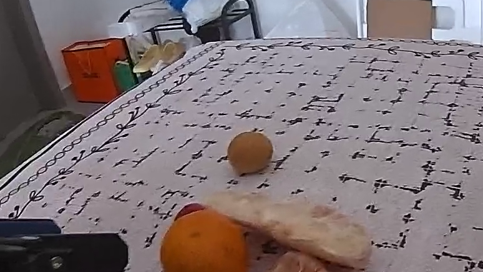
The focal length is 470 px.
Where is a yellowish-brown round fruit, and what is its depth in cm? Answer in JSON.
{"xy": [250, 151], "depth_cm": 27.8}
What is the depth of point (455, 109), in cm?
31.6
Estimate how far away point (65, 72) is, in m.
2.453
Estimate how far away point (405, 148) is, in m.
0.283
